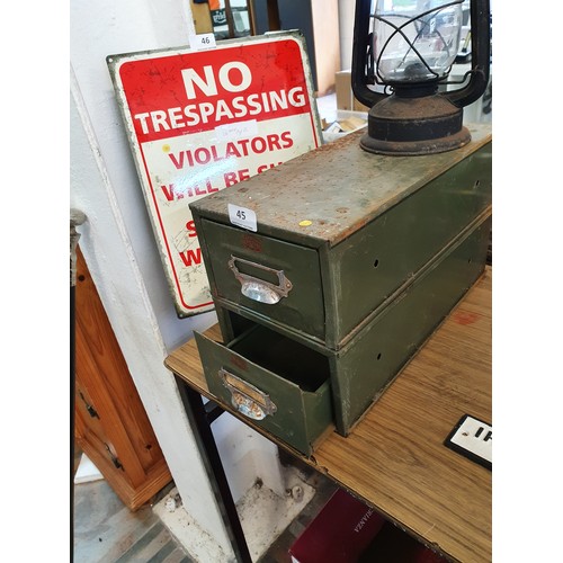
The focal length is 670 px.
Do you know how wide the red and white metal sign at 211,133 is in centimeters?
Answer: 25.9 cm.
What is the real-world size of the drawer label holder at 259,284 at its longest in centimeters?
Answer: 7.4 cm.
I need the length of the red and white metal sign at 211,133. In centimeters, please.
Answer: 39.8 cm.
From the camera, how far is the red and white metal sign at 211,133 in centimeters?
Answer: 94.4 cm.
